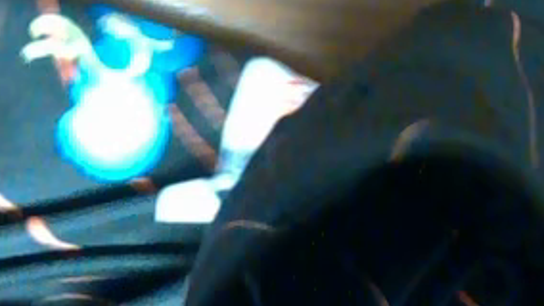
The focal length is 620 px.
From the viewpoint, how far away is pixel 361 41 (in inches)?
5.19

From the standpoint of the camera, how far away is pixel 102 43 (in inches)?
4.84

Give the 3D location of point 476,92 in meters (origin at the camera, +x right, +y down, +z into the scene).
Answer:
(0.035, -0.010, 0.108)

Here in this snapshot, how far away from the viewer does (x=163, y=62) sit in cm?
12.4

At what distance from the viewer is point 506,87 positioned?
0.109 metres

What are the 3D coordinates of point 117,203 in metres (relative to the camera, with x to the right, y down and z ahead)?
(-0.031, 0.010, 0.124)

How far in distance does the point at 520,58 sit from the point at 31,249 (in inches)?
3.95

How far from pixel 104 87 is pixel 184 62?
0.65 inches

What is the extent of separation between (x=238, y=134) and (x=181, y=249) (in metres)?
0.026

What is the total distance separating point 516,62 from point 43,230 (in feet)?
0.313

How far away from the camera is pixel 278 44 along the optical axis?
0.132 metres

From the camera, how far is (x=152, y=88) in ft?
0.406

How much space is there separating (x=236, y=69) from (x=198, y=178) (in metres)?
0.023

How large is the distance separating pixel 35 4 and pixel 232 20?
0.127 ft

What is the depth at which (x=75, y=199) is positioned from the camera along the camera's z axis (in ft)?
0.405

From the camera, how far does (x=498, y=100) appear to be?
0.108 meters

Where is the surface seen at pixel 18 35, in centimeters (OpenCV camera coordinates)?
(-4.9, -2.2, 12.1)

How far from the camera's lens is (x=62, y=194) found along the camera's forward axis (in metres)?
0.123
